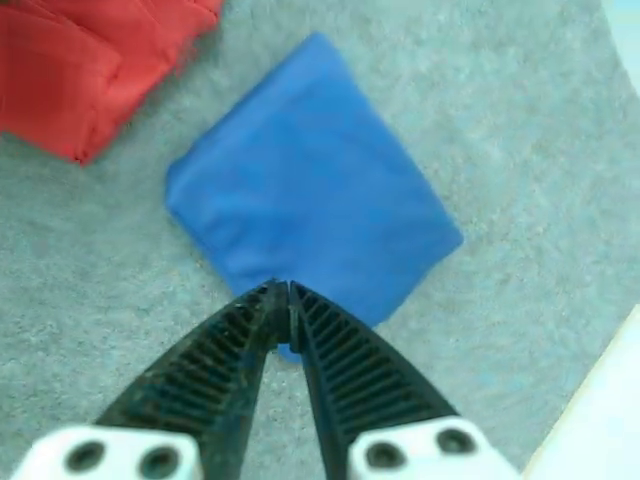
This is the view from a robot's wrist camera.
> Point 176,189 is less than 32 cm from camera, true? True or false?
True.
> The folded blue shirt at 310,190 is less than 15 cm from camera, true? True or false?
False.
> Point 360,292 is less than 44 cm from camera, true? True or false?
True.
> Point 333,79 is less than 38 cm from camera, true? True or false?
True.
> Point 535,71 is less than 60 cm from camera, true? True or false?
True.
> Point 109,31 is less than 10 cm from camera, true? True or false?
False.
